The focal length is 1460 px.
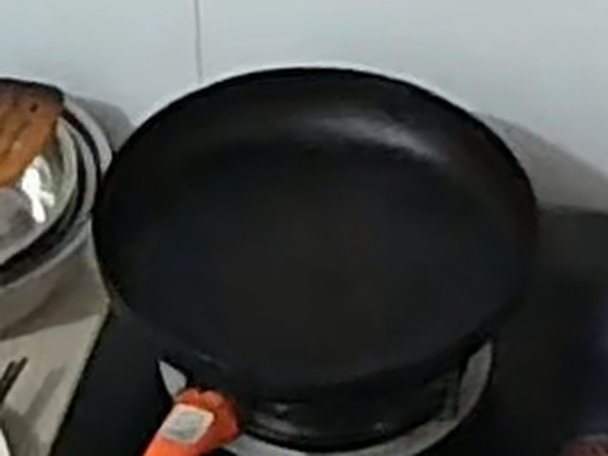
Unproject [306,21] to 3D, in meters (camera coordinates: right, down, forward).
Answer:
(0.002, -0.166, 1.176)

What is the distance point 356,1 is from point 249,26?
88 millimetres

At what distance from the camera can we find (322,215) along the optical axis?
94.3 centimetres

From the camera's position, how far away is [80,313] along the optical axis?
106.3cm

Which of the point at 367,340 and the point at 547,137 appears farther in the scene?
the point at 547,137

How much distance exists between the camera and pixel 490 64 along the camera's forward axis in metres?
1.158

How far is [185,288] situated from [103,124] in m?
0.289

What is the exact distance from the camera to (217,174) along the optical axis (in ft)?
3.036

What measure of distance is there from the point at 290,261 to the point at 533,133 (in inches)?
12.63

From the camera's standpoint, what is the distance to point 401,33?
3.855 ft

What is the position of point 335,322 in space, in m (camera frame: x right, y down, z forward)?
(0.020, 0.060, 0.925)

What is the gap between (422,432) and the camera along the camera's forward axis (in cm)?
92.2

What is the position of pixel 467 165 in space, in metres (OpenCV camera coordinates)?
(0.107, -0.041, 0.963)

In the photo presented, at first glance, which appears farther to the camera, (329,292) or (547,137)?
(547,137)

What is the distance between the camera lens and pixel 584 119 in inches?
44.89

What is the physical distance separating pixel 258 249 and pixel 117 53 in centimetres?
35.3

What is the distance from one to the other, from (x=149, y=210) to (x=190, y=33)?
324 millimetres

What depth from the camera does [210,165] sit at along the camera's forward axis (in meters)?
0.925

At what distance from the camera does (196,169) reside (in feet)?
3.021

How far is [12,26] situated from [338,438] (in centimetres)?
50.5
